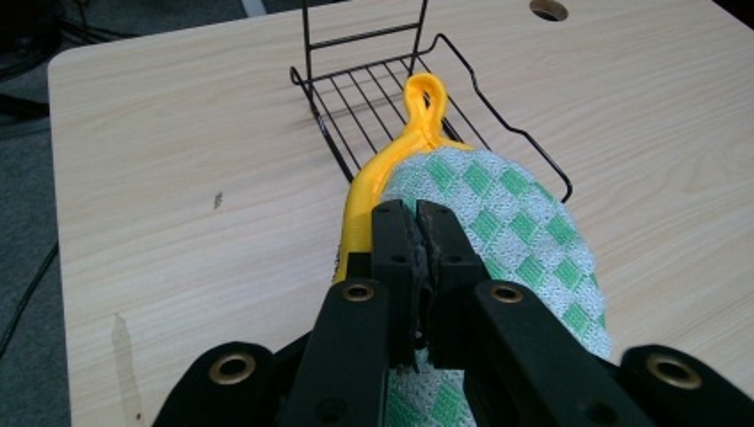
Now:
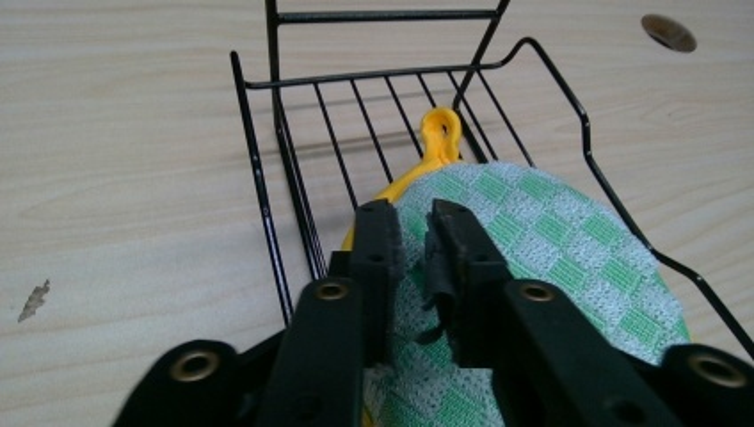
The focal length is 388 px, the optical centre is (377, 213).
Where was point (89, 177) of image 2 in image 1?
[222, 144]
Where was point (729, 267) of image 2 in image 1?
[580, 143]
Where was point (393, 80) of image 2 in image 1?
[371, 69]
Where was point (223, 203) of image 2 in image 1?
[292, 147]
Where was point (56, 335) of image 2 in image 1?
[232, 212]
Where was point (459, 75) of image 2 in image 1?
[407, 60]
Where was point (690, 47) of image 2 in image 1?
[565, 15]
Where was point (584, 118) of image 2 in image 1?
[471, 70]
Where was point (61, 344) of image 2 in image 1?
[236, 215]
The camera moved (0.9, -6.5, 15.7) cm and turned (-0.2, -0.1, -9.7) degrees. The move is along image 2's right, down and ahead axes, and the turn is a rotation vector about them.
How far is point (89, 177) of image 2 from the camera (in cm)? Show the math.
In image 1: (222, 144)
Lens distortion: small
Without the rotation = (222, 144) rotated by (0.2, 0.1, 9.7) degrees = (237, 118)
Disparity in x = 237 - 89 = 148 px
Pixels from centre = 237 - 377 = -140 px
Depth = (focal length * move right - pixels from centre * move ahead) / disparity = (388 * 0.9 - (-140) * 15.7) / 148 = (349.2 - (-2198)) / 148 = 2547.2 / 148 = 17.2 cm
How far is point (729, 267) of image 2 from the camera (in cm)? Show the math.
In image 1: (580, 143)
Lens distortion: small
Without the rotation = (580, 143) rotated by (0.2, 0.1, 9.7) degrees = (590, 177)
Disparity in x = 590 - 729 = -139 px
Pixels from centre = 590 - 377 = 213 px
Depth = (focal length * move right - pixels from centre * move ahead) / disparity = (388 * 0.9 - 213 * 15.7) / (-139) = (349.2 - 3344.1) / (-139) = -2994.9 / (-139) = 21.5 cm
